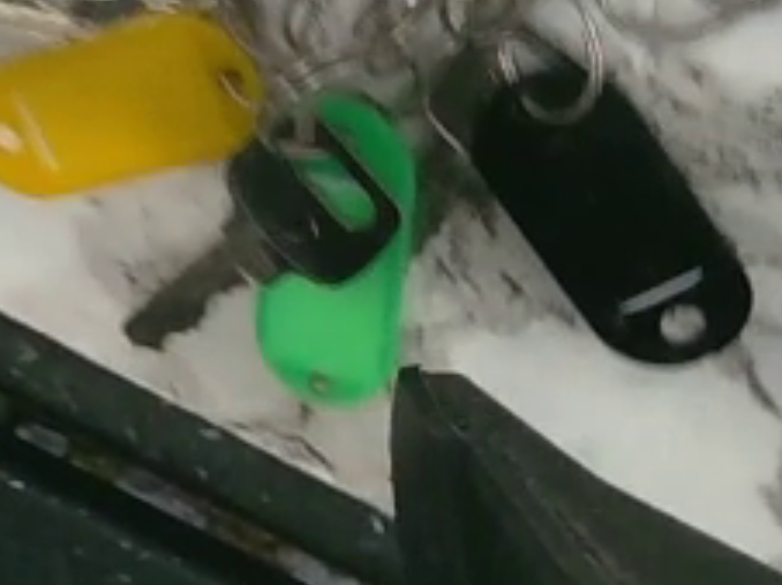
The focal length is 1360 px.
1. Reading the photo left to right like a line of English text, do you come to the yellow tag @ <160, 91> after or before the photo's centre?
before
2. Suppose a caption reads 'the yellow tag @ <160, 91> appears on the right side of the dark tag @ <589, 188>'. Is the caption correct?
no
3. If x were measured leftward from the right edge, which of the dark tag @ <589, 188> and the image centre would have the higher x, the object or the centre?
the centre
